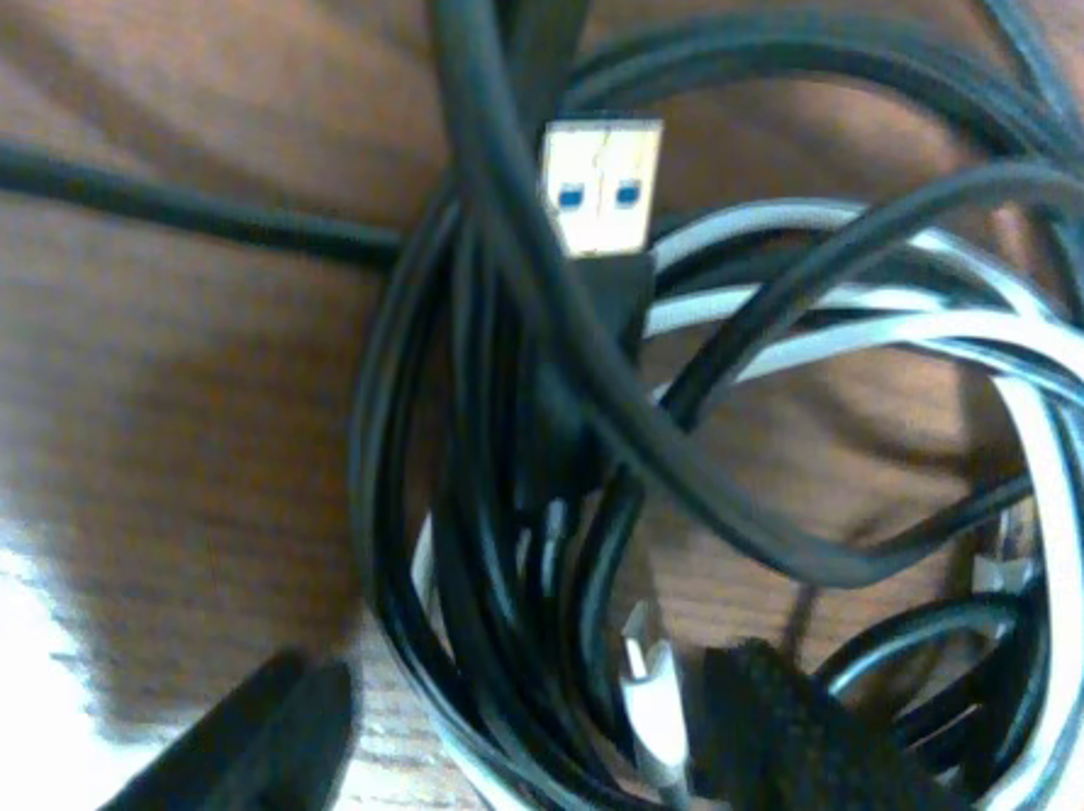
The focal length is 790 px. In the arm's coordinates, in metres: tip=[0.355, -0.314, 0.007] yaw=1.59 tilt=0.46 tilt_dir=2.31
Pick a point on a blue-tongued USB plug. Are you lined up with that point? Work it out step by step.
Blue-tongued USB plug: at (602, 179)
Where the gripper would land: (515, 692)
Error right in the picture: about 0.007 m
Error up in the picture: about 0.060 m
Picture right, in the arm's axes = (cos(yaw), sin(yaw)) = (cos(1.59), sin(1.59)) = (-0.019, 1.000)
Picture up, in the arm's axes = (-sin(yaw), cos(yaw)) = (-1.000, -0.019)
Move = error right * picture right + error up * picture up = 0.007 * (-0.019, 1.000) + 0.060 * (-1.000, -0.019) = (-0.060, 0.006) m
Goal = tip + move = (0.355, -0.314) + (-0.060, 0.006) = (0.295, -0.308) m
Distance to move = sqrt((-0.060)^2 + 0.006^2) = 0.060 m
Lined up (within 0.02 m)? 0.060 >= 0.02, so no
